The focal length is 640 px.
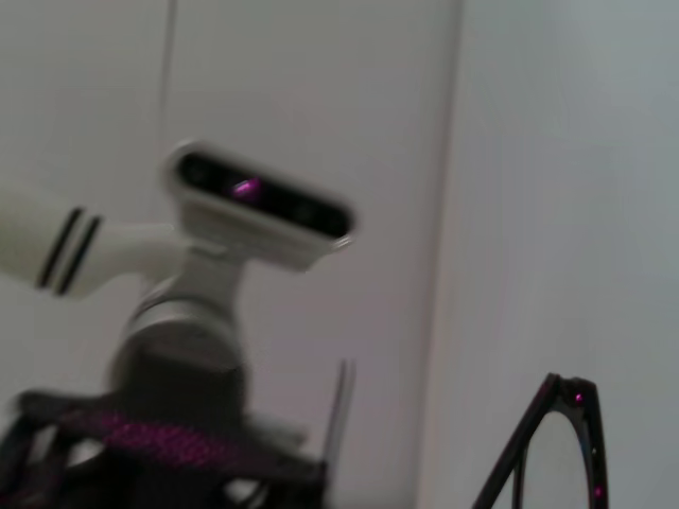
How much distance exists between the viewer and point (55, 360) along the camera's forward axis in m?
0.68

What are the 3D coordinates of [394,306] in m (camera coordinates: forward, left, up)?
(0.811, -0.060, -0.064)

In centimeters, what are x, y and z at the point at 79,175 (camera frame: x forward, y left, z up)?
(67.8, 28.0, 8.5)

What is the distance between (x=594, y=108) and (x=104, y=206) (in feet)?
1.65

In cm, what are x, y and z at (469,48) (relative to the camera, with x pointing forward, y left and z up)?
(81.0, -15.4, 26.1)

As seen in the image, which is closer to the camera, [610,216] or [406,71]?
[610,216]

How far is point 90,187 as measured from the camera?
2.240ft

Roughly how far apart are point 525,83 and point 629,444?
0.39m

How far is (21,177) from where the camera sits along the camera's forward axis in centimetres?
66.0

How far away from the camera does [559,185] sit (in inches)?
24.93

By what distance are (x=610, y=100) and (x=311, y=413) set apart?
1.555 ft

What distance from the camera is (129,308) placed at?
27.53 inches

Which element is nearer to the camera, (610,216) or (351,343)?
(610,216)

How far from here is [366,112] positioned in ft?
2.60

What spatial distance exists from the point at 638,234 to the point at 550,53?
233 mm

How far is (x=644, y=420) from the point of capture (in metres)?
0.51

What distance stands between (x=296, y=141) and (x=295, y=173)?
37 mm

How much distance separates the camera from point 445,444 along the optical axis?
76.9cm

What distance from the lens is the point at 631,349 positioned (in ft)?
1.74

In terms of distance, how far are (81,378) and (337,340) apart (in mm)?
289
